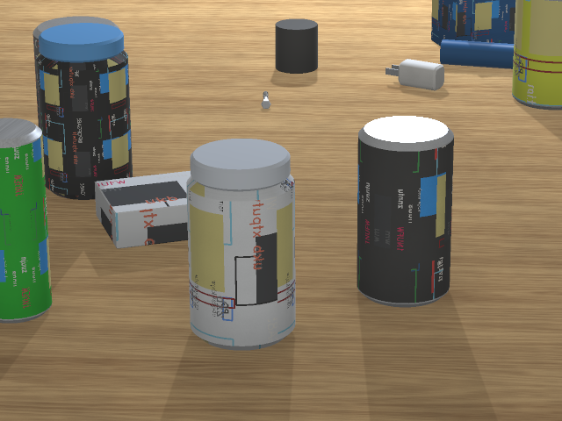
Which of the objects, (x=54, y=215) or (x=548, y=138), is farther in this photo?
(x=548, y=138)

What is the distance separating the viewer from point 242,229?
1160 mm

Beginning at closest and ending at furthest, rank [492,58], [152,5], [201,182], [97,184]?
[201,182] < [97,184] < [492,58] < [152,5]

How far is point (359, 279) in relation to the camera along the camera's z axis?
1.27m

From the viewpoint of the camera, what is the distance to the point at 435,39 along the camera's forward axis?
188.5 cm

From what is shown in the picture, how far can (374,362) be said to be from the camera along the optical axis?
1.18 m

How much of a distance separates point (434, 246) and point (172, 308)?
18.8 centimetres

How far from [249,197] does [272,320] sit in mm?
90

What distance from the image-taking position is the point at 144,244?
137.0 centimetres

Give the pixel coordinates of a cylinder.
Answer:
(296, 46)

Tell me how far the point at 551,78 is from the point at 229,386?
2.062ft

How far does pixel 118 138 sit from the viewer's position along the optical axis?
4.766 ft

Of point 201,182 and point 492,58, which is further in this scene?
point 492,58

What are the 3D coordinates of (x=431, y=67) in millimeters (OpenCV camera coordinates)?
(144, -137, 1726)

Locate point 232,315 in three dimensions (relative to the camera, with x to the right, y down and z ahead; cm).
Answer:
(-3.2, 6.9, 118.3)

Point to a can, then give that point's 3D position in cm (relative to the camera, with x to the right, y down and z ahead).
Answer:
[404, 210], at (8.4, 0.0, 123.1)

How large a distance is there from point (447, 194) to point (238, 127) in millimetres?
424

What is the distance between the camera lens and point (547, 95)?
166.6 cm

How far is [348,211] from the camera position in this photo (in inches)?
56.49
